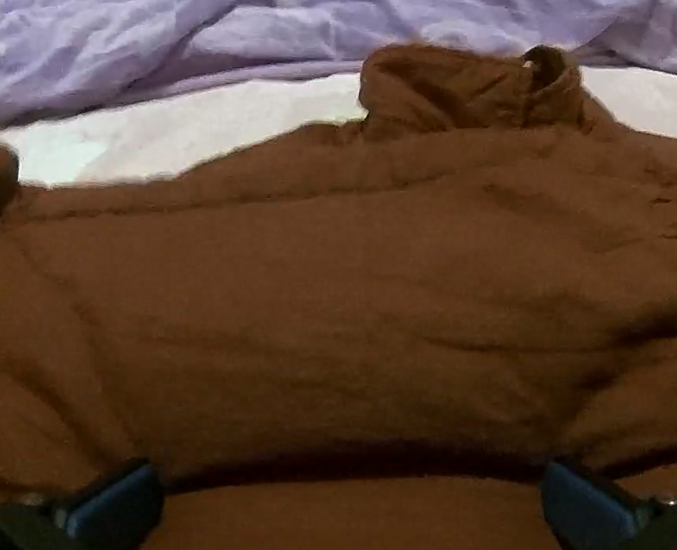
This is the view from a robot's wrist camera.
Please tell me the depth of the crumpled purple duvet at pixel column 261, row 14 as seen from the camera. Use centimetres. 44.4 cm
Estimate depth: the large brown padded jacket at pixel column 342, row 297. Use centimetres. 15.0 cm
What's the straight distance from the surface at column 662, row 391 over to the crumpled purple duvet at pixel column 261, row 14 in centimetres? 41.8 cm
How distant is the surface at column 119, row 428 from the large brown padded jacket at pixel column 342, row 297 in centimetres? 6.6 cm
